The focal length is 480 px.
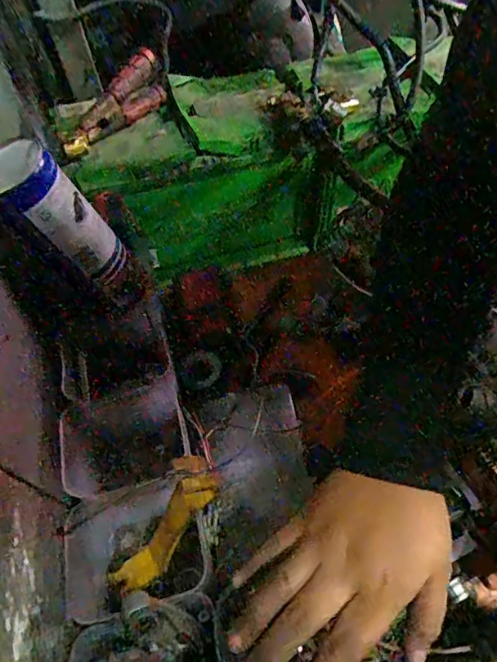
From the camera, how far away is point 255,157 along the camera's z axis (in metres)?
0.546

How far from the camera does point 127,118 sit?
552mm

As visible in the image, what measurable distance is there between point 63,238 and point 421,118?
1.375ft

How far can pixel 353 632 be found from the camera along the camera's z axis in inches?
10.09

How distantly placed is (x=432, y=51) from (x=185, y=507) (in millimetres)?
600

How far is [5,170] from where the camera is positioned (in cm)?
39.6

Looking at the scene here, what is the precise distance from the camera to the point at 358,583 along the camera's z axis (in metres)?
0.263

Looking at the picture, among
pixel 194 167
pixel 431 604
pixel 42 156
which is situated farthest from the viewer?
pixel 194 167

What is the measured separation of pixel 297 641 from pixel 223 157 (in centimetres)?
46.4

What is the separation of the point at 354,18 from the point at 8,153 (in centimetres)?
45.5

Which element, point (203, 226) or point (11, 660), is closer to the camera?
point (11, 660)

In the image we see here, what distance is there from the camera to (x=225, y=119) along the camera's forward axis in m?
0.559

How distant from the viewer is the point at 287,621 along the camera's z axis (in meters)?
0.263

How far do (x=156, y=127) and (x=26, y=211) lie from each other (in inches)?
10.82

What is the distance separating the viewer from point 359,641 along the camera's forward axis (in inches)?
10.04

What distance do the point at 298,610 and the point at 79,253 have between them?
0.326m

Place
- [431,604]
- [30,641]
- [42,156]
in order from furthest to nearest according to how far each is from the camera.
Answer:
1. [42,156]
2. [30,641]
3. [431,604]

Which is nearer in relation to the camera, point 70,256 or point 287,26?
point 70,256

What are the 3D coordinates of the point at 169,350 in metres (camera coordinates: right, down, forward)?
(-0.081, 0.020, 0.490)

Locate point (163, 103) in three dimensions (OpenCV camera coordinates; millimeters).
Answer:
(-105, -279, 586)

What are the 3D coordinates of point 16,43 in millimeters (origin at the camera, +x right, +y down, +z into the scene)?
(-200, -248, 413)

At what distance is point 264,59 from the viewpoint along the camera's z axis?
72.1cm

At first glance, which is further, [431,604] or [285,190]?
[285,190]
